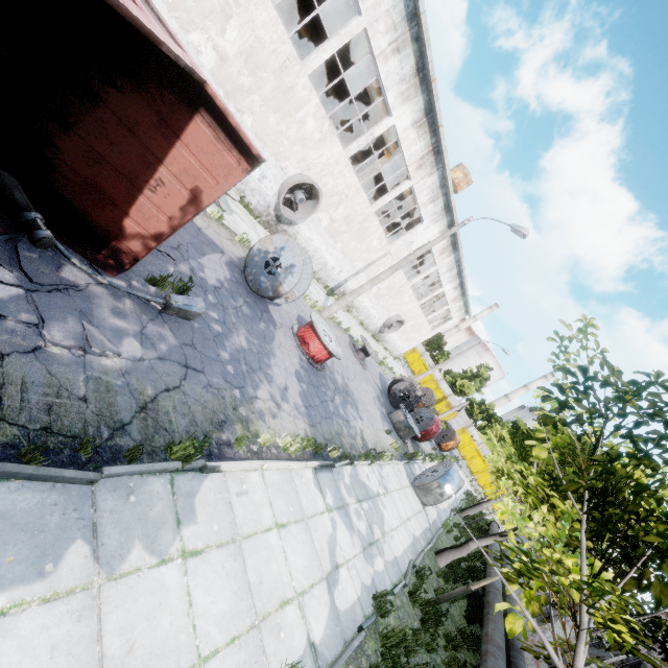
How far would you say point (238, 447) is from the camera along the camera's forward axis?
5.82 m

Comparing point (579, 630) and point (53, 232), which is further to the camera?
point (53, 232)

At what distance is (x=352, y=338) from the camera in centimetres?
2241

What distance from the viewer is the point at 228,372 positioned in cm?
697

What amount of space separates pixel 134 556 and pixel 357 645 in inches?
170

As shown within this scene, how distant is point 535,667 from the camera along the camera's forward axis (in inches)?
512

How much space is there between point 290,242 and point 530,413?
8471 centimetres

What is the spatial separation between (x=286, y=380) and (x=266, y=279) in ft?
11.1

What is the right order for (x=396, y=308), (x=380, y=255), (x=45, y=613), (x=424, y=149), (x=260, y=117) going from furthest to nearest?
(x=396, y=308) > (x=380, y=255) > (x=424, y=149) > (x=260, y=117) > (x=45, y=613)

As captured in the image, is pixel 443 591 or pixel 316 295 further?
pixel 316 295

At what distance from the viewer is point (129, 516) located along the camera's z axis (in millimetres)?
3674

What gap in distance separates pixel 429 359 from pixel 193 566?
5869cm

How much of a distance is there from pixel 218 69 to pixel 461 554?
19.0 m

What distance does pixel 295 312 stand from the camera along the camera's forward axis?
45.7 feet

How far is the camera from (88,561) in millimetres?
3125

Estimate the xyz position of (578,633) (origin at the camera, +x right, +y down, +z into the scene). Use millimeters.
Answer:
(2313, 2826, 3156)

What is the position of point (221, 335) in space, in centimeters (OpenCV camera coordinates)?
(-254, 4, 757)

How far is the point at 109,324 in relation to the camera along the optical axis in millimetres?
4906

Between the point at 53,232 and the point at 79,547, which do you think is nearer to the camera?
the point at 79,547

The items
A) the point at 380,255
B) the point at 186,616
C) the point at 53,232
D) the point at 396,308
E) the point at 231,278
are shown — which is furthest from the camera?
the point at 396,308

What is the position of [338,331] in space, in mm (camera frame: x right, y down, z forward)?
(277, -154, 19719)

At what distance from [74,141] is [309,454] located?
23.5ft

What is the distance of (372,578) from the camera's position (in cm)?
744
